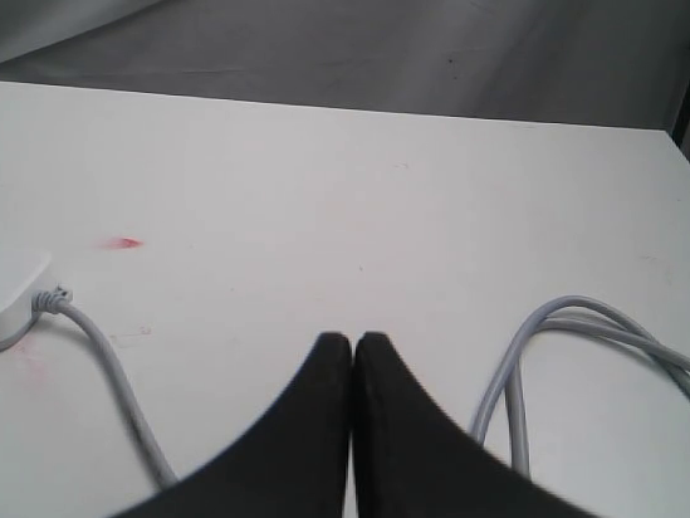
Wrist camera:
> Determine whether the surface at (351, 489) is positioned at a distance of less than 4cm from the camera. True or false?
false
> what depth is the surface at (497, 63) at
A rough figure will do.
around 124cm
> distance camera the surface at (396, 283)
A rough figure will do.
around 44cm
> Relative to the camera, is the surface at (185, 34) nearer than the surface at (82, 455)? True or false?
false
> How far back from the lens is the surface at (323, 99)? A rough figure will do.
around 128cm
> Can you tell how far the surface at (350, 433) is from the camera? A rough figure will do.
around 11cm
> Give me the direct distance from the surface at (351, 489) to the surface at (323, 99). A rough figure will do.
around 123cm
